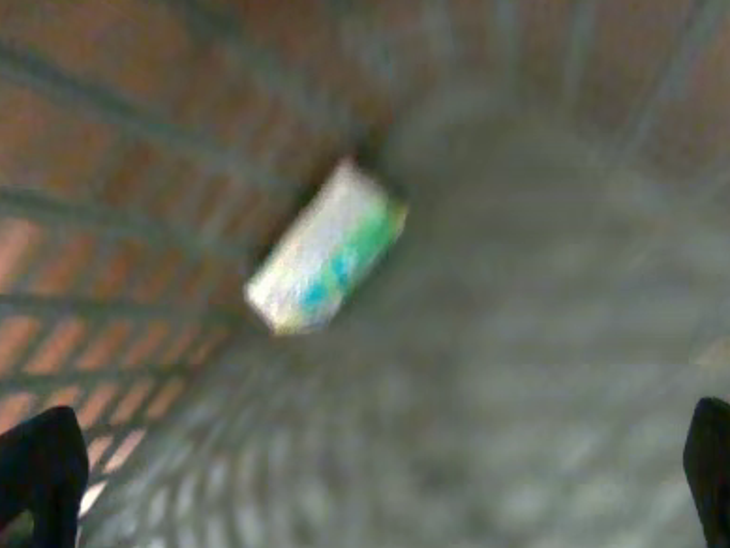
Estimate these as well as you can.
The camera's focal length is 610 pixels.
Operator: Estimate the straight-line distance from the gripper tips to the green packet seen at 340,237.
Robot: Around 22.8 cm, I'd say.
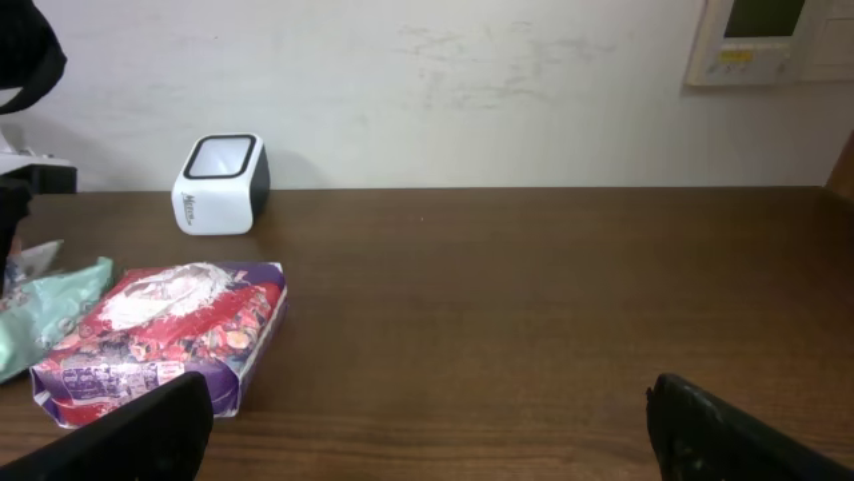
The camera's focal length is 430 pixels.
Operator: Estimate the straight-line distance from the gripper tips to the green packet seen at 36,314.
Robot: Around 39.0 cm, I'd say.
